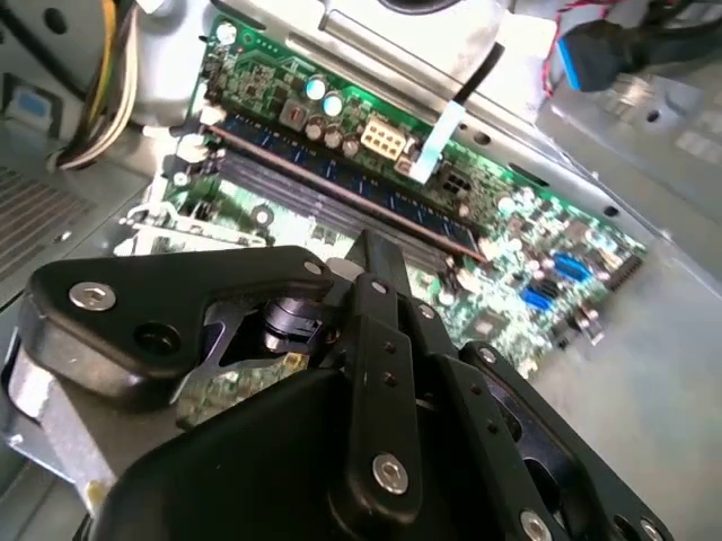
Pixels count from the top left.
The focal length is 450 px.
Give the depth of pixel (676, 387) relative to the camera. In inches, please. About 8.0 inches.
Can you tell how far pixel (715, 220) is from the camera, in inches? It's about 4.2 inches away.
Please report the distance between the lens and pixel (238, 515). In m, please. Maybe 0.055 meters.
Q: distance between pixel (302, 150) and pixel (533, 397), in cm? roughly 14.1 centimeters
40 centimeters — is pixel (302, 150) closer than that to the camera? yes
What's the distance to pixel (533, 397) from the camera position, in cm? It's 10.6 centimeters away.
